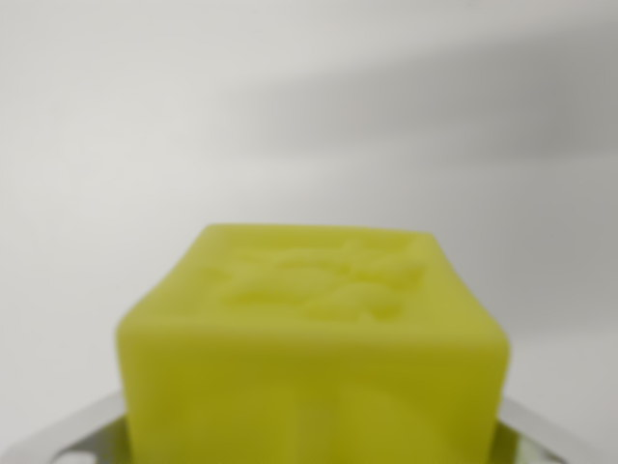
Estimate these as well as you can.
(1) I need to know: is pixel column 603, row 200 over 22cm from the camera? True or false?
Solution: true
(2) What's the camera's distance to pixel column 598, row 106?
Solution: 31.4cm
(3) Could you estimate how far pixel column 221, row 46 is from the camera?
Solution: 30.8cm
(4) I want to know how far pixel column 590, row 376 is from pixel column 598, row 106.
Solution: 20.1cm
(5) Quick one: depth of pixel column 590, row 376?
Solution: 37.5cm
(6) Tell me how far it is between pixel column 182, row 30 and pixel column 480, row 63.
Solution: 18.7cm
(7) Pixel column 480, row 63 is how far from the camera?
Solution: 30.8cm
